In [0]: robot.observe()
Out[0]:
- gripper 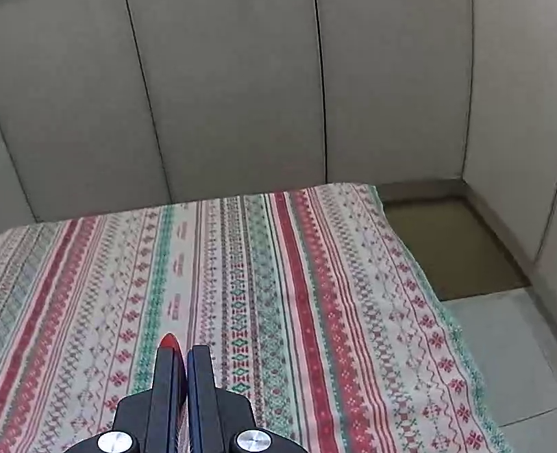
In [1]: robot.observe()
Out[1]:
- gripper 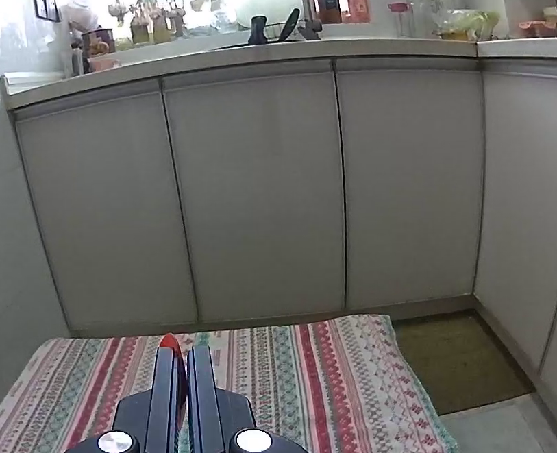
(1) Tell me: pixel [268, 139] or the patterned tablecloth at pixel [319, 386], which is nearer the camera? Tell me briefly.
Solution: The patterned tablecloth at pixel [319, 386] sits closer.
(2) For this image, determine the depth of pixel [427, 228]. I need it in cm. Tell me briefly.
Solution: It's 109.7cm away.
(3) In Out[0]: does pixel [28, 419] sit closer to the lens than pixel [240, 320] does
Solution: Yep.
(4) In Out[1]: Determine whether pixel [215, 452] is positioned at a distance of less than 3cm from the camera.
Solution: Nope.
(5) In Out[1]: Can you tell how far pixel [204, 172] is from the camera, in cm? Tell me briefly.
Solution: 100.1cm or so.
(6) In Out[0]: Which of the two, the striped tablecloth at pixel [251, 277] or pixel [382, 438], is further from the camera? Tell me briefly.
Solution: The striped tablecloth at pixel [251, 277] is deeper.
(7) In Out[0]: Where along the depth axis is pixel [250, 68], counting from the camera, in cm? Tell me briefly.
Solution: Close to 91.0cm.
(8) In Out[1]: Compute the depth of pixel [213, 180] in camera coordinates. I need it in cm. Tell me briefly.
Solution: It's 100.9cm away.
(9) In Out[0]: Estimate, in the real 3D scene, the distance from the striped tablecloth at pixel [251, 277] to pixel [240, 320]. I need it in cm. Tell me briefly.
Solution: It's about 6.5cm.
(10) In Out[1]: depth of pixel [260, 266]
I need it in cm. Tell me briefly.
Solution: I'd say 109.2cm.
